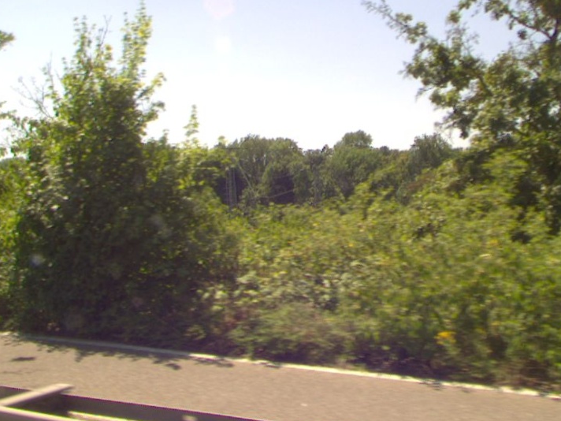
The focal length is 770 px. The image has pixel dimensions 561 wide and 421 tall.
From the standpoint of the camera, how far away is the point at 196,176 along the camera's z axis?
8.47 metres

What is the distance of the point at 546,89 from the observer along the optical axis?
1100 centimetres

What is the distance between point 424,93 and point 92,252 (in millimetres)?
6816

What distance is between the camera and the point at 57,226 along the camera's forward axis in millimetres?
8186

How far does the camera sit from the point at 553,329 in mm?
5544

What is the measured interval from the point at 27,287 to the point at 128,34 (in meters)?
2.92

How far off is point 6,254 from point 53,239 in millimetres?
848

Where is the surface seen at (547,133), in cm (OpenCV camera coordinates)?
(422, -117, 1226)

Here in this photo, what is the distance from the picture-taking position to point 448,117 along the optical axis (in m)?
12.6

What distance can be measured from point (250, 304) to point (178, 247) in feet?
6.51

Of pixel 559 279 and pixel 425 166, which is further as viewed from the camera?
pixel 425 166

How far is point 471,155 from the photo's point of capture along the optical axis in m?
10.6

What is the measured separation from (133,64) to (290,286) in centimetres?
305

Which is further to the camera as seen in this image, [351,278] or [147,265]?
[147,265]

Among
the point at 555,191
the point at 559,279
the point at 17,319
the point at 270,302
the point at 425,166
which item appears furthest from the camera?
the point at 425,166

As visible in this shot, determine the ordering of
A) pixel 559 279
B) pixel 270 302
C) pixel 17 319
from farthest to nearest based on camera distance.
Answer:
pixel 17 319 > pixel 270 302 > pixel 559 279

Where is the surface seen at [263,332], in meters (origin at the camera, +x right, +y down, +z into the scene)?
(-0.15, 1.03, 6.80)

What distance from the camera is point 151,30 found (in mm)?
8000

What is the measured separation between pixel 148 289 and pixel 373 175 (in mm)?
2819

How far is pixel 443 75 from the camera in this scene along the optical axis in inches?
501

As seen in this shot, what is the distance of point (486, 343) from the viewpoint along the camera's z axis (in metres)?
6.02

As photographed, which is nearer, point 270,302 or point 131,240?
point 270,302

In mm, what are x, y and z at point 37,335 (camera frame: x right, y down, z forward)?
(-2589, 1278, 8218)
